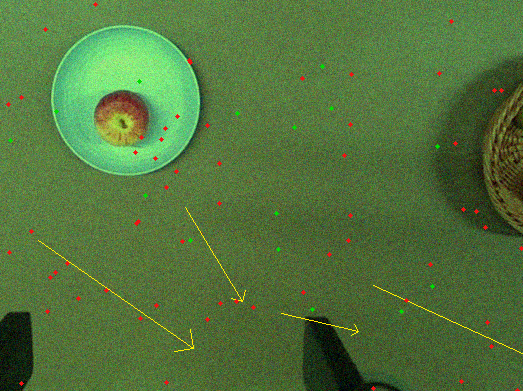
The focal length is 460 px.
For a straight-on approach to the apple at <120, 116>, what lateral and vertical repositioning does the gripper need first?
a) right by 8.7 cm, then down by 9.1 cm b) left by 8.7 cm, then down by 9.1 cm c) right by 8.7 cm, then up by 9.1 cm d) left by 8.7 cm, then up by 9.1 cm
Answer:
d) left by 8.7 cm, then up by 9.1 cm
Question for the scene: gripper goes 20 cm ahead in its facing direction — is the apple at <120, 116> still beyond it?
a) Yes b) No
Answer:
a) Yes
